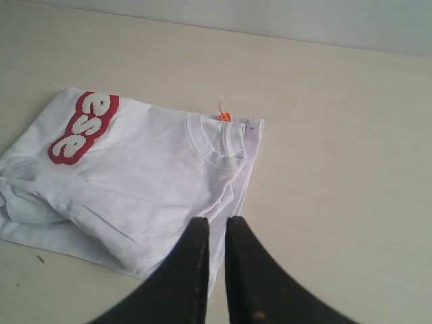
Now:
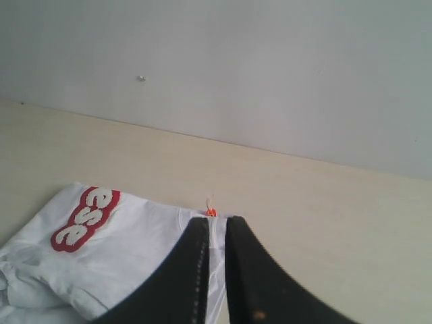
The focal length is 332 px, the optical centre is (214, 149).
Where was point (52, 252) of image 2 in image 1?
[50, 165]
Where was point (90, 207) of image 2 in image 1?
[88, 115]
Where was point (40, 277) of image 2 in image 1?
[37, 193]
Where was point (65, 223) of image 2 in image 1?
[63, 133]
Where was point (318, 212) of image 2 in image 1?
[352, 112]
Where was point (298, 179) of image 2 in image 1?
[329, 73]
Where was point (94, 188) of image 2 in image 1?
[89, 93]
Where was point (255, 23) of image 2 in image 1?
out of view
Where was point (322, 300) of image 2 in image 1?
[353, 210]
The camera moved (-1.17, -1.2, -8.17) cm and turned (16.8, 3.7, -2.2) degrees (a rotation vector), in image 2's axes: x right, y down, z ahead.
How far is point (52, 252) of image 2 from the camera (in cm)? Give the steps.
Same point in image 1: (50, 165)
Lens distortion: small
Corrected for the turn = (50, 165) rotated by (-16.8, -3.7, 2.2) degrees = (9, 262)
Shift in x = 9 − 52 = -43 px
Pixels from centre = 9 − 214 = -205 px
Depth = (focal length × move right − pixels from centre × move ahead) ÷ shift = (332 × (-1.17) − (-205) × (-8.17)) ÷ (-43) = (-388.44 − 1674.85) ÷ (-43) = -2063.29 ÷ (-43) = 48.0 cm
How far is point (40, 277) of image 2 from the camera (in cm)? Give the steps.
Same point in image 1: (37, 193)
Lens distortion: small
Corrected for the turn = (37, 193) rotated by (-16.8, -3.7, 2.2) degrees = (-13, 295)
Shift in x = -13 − 40 = -53 px
Pixels from centre = -13 − 214 = -227 px
Depth = (focal length × move right − pixels from centre × move ahead) ÷ shift = (332 × (-1.17) − (-227) × (-8.17)) ÷ (-53) = (-388.44 − 1854.59) ÷ (-53) = -2243.03 ÷ (-53) = 42.3 cm
